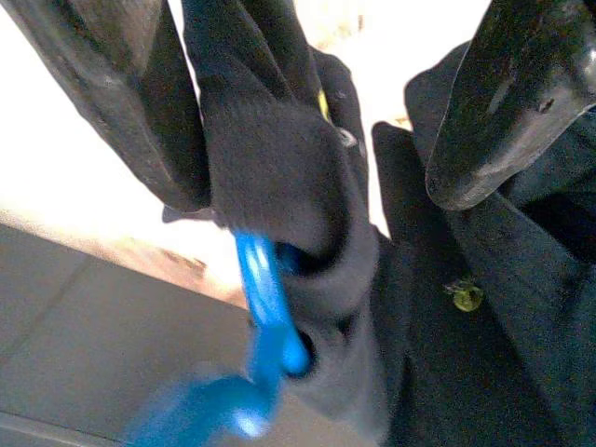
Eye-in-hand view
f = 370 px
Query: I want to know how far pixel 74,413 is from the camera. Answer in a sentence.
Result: It's roughly 498 mm from the lens.
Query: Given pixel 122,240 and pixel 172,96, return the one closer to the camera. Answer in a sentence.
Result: Pixel 172,96 is the nearer one.
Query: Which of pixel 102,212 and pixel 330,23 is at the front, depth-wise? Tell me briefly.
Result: Pixel 330,23.
